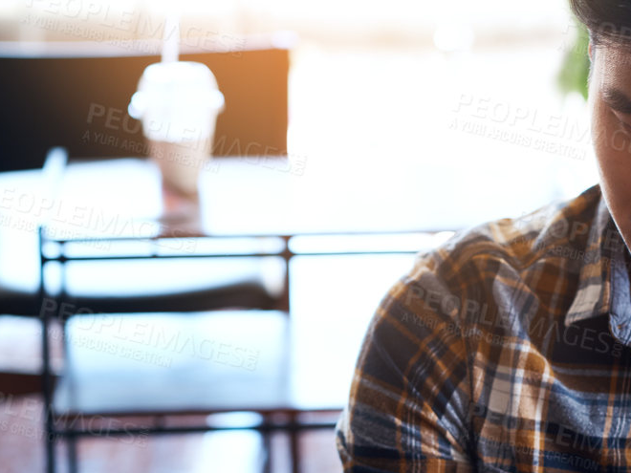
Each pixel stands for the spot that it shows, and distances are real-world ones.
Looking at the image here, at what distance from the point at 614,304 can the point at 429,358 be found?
0.52ft

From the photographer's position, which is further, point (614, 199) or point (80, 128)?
point (80, 128)

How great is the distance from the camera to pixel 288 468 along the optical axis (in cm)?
315

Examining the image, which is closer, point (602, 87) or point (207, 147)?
point (602, 87)

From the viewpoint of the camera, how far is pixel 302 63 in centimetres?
599

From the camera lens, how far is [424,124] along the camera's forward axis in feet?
16.8

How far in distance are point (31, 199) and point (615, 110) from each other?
1531 millimetres

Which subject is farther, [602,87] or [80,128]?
[80,128]

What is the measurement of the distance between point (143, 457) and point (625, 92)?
7.44 ft

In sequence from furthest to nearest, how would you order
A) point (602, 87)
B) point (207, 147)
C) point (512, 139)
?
1. point (512, 139)
2. point (207, 147)
3. point (602, 87)

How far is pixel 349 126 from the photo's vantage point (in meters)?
5.01

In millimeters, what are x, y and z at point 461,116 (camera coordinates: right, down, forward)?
(500, -413, 5050)

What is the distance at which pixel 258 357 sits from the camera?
2.27 metres

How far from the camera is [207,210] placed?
2.14m

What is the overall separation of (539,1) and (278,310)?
13.8 ft

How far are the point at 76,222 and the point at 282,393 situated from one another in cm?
41

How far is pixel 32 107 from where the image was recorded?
2475 millimetres

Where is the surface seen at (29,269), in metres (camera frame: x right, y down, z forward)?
(-0.47, 0.06, 2.55)

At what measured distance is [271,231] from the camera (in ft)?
6.44

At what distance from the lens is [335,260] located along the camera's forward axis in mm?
3292

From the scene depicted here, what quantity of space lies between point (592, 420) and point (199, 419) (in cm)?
227

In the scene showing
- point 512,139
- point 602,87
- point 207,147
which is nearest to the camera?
point 602,87

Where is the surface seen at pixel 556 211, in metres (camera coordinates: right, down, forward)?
(0.21, -0.02, 1.29)
